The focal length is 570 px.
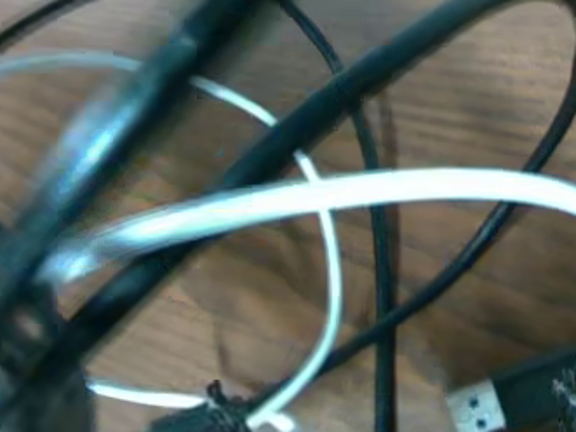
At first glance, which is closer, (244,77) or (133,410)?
(133,410)

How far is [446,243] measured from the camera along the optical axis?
6.49 inches

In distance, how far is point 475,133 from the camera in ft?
0.582

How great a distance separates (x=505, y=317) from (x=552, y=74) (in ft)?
0.273

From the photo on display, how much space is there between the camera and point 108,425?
19.4 centimetres

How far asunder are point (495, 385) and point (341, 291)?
55 millimetres

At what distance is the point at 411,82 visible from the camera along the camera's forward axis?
0.655 ft

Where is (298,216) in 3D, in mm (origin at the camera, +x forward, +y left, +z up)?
(196, -4, 0)

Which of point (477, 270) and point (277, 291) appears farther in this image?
point (277, 291)

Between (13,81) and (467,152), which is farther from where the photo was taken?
(13,81)

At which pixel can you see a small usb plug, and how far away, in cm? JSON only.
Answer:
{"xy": [482, 405], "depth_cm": 13.9}

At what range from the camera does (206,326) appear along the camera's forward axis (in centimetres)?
19.3

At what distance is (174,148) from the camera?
241 millimetres

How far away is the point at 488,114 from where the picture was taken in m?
0.178

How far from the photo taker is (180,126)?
24.6cm

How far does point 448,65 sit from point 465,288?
0.084m

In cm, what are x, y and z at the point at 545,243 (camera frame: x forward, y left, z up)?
(15.0, -7.3, -0.7)

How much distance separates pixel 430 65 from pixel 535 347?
0.355 feet
